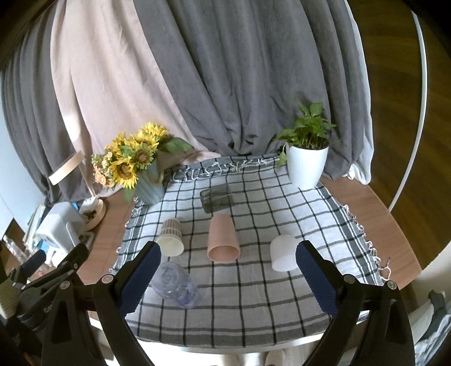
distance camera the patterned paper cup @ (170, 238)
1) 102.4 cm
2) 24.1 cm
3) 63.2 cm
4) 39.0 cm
4
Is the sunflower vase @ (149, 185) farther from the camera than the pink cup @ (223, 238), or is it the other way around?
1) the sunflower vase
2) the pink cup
1
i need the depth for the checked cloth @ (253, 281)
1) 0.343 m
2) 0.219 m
1
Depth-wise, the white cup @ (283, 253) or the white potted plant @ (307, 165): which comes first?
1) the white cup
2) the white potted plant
1
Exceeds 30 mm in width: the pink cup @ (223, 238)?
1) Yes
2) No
1
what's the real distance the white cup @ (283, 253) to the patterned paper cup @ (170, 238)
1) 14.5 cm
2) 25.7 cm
2
